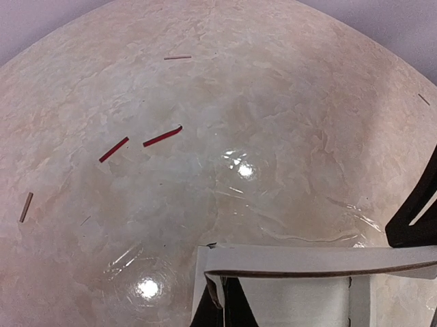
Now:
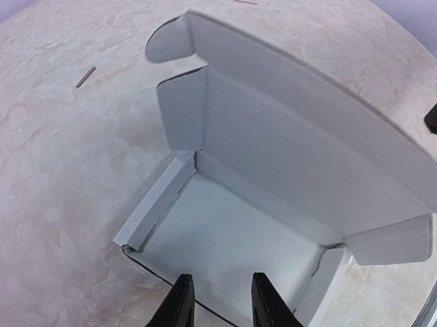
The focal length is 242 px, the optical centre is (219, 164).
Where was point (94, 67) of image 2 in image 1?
[31, 193]
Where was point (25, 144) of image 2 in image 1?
out of view
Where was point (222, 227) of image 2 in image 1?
out of view
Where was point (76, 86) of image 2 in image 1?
[20, 221]
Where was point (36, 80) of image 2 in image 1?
out of view
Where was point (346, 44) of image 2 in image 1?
[299, 80]
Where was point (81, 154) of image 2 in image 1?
[49, 303]
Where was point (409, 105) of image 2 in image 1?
[380, 134]
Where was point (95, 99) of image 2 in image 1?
[42, 236]
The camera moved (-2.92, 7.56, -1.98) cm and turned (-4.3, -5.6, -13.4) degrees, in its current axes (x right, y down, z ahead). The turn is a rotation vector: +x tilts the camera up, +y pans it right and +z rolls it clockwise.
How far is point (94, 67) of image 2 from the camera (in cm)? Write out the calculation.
Same point in image 1: (31, 193)
Lens distortion: too large to triangulate
Depth ≈ 21.6 cm
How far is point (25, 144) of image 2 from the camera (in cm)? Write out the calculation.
Same point in image 1: out of view, so can't triangulate
Depth ≈ 17.4 cm
